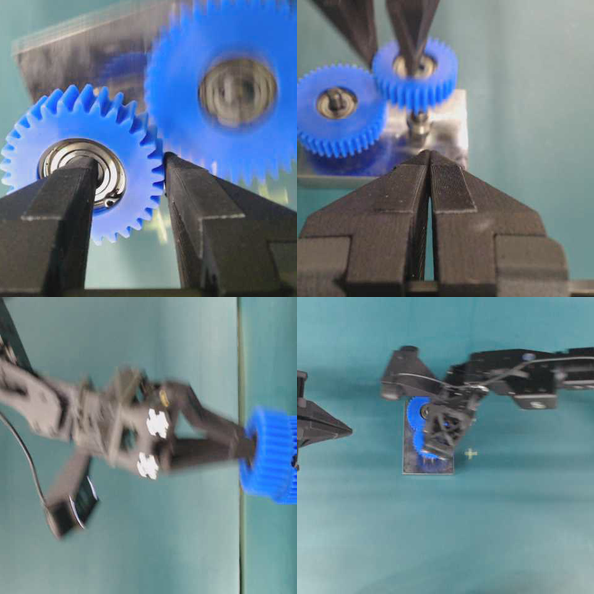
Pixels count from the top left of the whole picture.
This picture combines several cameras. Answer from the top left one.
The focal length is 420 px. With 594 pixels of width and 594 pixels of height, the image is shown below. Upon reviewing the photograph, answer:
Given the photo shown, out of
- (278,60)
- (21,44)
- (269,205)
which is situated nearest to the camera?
(269,205)

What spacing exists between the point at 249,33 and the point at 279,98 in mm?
31

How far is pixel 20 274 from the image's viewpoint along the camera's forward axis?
0.245 ft

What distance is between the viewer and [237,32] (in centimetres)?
17.9

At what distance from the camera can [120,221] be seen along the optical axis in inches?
6.87

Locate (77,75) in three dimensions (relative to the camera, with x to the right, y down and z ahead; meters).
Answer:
(-0.040, -0.040, 0.230)

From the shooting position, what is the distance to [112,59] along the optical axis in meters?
0.23

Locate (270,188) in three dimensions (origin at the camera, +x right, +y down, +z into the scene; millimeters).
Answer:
(76, 25, 262)

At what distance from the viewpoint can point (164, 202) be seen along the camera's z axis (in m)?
0.27

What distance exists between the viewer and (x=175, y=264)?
0.934 ft

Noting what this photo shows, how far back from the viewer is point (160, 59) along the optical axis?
18.5cm

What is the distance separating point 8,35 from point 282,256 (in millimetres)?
219

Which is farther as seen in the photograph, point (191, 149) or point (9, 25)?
point (9, 25)

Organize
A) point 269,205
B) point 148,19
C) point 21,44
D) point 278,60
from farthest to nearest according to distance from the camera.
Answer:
point 21,44 → point 148,19 → point 278,60 → point 269,205

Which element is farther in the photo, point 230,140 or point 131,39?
point 131,39

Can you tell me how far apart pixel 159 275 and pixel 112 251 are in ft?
0.12

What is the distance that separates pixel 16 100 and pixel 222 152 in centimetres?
14.0

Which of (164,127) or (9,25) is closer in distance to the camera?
(164,127)

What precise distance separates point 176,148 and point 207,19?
0.06 m

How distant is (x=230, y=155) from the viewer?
0.634 feet

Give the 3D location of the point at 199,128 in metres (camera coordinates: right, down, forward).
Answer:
(0.023, -0.009, 0.191)

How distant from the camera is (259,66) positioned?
0.18m
